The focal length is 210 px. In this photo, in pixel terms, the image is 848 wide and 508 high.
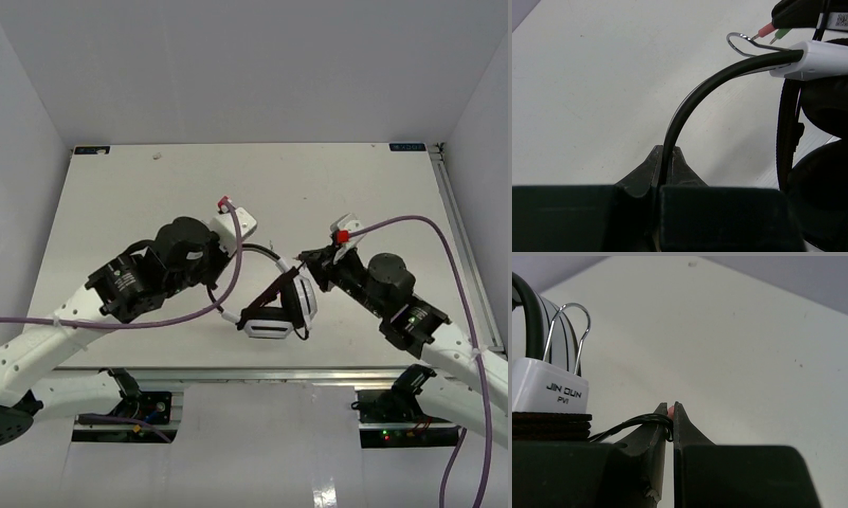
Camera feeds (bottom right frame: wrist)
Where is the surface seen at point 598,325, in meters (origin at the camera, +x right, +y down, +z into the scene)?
(-0.209, -0.152, 0.526)

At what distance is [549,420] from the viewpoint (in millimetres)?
114

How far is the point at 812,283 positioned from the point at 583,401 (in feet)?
1.986

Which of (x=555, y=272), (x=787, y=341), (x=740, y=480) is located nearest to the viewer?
(x=740, y=480)

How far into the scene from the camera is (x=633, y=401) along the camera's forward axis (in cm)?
40.4

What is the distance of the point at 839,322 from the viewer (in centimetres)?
48.6

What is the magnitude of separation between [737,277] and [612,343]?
0.412 meters

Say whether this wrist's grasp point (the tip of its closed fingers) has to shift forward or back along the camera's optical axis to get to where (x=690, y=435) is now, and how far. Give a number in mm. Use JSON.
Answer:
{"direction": "back", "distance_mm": 61}

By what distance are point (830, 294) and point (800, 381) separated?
266 mm

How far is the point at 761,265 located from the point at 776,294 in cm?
9.4

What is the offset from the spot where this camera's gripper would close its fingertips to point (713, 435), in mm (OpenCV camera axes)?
(65, 71, 210)

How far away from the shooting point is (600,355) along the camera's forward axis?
47.4cm

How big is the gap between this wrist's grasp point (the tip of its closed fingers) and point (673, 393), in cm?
25.9

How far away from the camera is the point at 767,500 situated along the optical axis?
0.029 metres

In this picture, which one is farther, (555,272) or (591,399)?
(555,272)

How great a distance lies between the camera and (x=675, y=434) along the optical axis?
8.9 cm

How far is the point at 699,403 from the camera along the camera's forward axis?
395 mm

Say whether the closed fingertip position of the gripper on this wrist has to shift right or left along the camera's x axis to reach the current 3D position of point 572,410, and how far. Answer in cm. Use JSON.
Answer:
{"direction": "left", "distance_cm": 6.3}

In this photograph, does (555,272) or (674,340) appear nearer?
(674,340)

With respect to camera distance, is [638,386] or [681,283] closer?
[638,386]

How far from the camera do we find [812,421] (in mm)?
362

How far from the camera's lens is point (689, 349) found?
0.467 m

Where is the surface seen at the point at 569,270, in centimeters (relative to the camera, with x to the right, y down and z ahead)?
(-36.4, -37.7, 66.7)

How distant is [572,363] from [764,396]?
1.141 feet

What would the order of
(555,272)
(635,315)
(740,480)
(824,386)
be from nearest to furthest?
(740,480) → (824,386) → (635,315) → (555,272)

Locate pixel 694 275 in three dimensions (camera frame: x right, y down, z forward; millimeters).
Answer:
(45, -336, 624)

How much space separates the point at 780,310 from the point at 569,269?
663mm
